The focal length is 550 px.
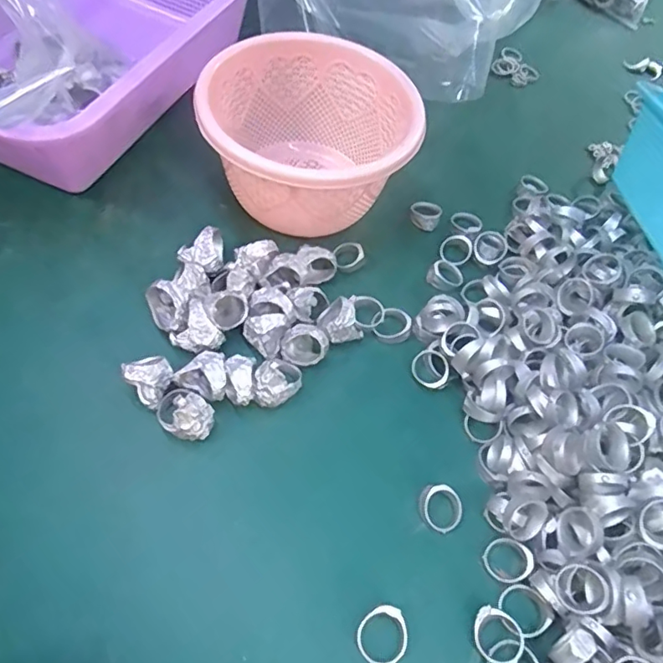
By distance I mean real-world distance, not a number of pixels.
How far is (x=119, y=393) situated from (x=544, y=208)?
34.5 centimetres

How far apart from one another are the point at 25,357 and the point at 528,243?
0.352m

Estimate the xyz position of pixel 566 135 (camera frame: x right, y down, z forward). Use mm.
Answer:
(224, -187, 521)

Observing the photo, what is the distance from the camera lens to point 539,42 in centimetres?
60.2

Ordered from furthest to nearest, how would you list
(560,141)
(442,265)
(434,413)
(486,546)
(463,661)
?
(560,141), (442,265), (434,413), (486,546), (463,661)

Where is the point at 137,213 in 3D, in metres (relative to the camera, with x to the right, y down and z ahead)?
(-0.145, -0.089, 0.409)

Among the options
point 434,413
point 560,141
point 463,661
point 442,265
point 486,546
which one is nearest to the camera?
point 463,661

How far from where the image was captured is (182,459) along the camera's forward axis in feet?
1.046

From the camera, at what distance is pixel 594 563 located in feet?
0.908

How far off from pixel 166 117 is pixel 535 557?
16.84 inches

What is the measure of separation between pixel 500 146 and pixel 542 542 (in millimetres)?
356

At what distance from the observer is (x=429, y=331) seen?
14.66 inches

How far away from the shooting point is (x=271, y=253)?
1.232 feet

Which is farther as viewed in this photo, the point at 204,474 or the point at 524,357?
the point at 524,357

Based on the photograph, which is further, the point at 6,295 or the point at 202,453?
the point at 6,295

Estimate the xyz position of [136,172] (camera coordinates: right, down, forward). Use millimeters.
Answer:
(-154, -125, 429)

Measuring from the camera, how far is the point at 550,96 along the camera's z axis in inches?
21.76

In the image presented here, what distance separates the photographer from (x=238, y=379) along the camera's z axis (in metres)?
0.321

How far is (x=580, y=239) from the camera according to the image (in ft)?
1.371

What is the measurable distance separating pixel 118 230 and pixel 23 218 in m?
0.067

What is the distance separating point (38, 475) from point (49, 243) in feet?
0.543

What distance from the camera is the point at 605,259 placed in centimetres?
38.2

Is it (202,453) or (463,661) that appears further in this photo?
(202,453)
